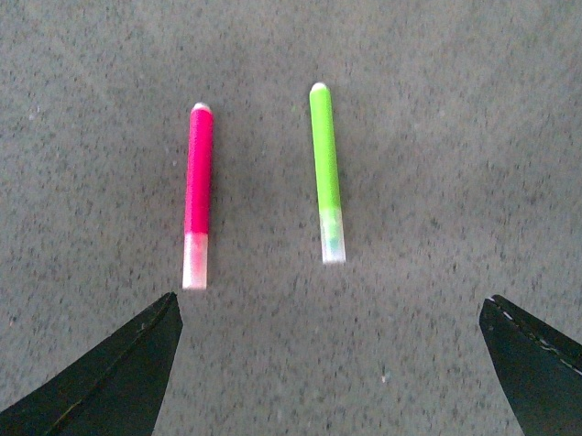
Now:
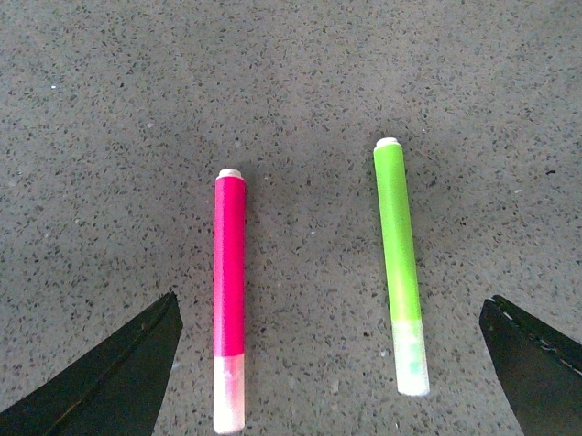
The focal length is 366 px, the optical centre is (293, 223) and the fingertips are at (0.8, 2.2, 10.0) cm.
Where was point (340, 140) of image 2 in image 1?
[287, 89]
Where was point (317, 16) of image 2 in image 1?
out of view
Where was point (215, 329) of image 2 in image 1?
[186, 220]
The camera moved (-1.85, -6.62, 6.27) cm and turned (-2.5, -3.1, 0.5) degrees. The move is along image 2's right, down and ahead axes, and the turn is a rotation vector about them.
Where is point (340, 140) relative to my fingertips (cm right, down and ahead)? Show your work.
In image 1: (287, 89)
Lens distortion: small
Corrected for the turn = (287, 89) rotated by (2.5, 3.1, -0.5) degrees = (306, 70)
Parallax in y = 70 - 140 = -70 px
Pixels from centre = 70 - 223 = -153 px
Depth = (focal length · move down - pixels from centre · move ahead) / parallax = (366 · (-6.62) - (-153) · 6.27) / (-70) = (-2422.92 - (-959.31)) / (-70) = -1463.61 / (-70) = 20.9 cm
Right of the camera = (x - centre x) · depth / focal length = (340 - 293) · 20.9 / 366 = 2.7 cm
Down from the camera = (y - centre y) · depth / focal length = (140 - 223) · 20.9 / 366 = -4.7 cm
Offset = (right, down, depth) - fingertips = (2.7, -4.7, 20.9) - (0.8, 2.2, 10.0) = (1.9, -6.9, 10.9) cm
Between the fingers? no
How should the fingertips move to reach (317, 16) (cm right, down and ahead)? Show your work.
In image 1: out of view, so can't triangulate
Estimated depth ≈ 22.4 cm
Right of the camera = (x - centre x) · depth / focal length = (317 - 293) · 22.4 / 366 = 1.5 cm
Down from the camera = (y - centre y) · depth / focal length = (16 - 223) · 22.4 / 366 = -12.7 cm
Offset = (right, down, depth) - fingertips = (1.5, -12.7, 22.4) - (0.8, 2.2, 10.0) = (0.7, -14.9, 12.4) cm
Between the fingers? no
